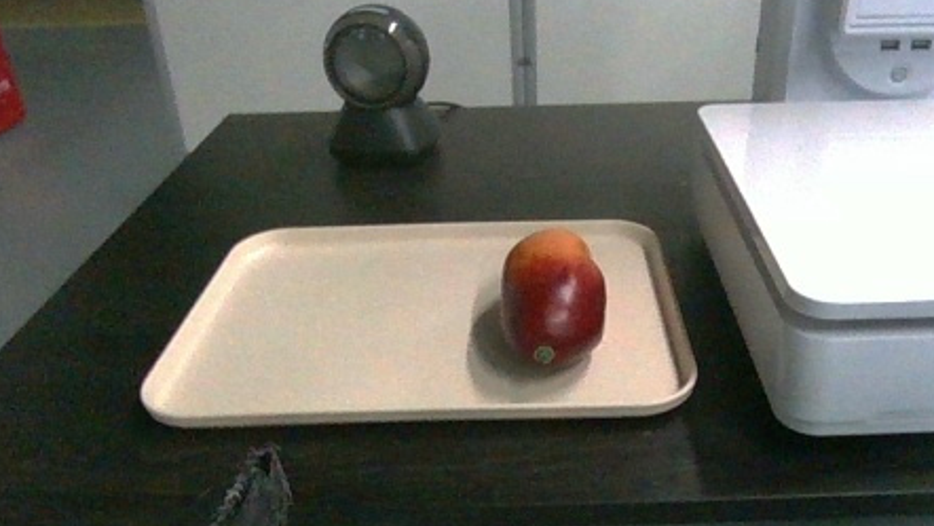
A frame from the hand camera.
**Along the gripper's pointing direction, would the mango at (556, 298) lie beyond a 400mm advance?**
No

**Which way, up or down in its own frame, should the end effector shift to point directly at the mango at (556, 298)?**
Down

